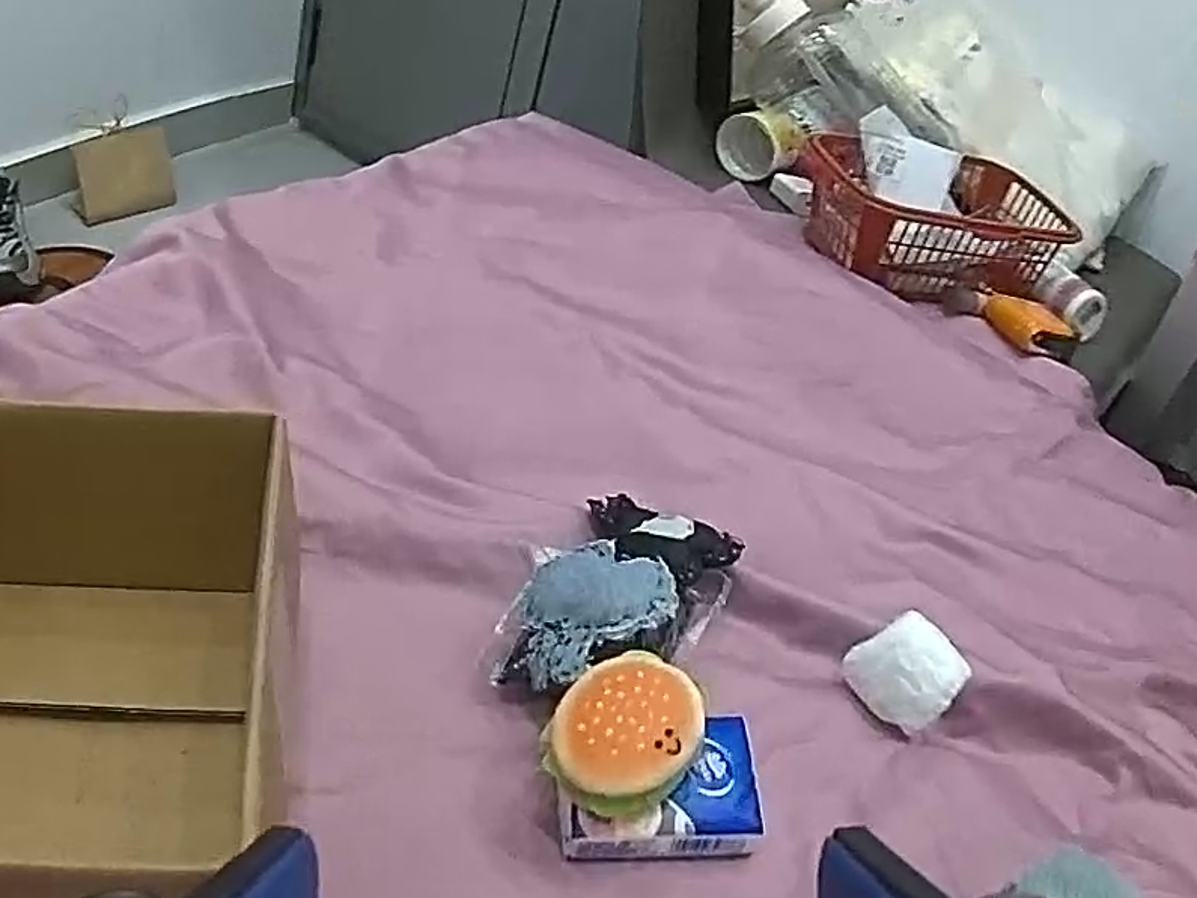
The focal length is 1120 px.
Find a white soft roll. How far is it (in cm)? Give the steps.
Pixel: (910, 669)
Opposite edges: (863, 712), (948, 637)
Size in the image = √((948 − 863)² + (712 − 637)²) = 113 px
Real size ≈ 4.7 cm
Distance from the camera = focal length × real size / size in the image = 1120 × 4.7 / 113 = 46.6 cm
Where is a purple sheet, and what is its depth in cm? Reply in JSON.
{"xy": [586, 360], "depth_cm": 60.8}
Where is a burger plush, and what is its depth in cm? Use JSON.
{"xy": [627, 730], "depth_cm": 37.1}
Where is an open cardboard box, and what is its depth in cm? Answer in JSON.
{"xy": [29, 677], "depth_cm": 39.6}
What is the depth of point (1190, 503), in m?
0.627
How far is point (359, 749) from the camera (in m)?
0.412
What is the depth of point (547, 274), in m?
0.656
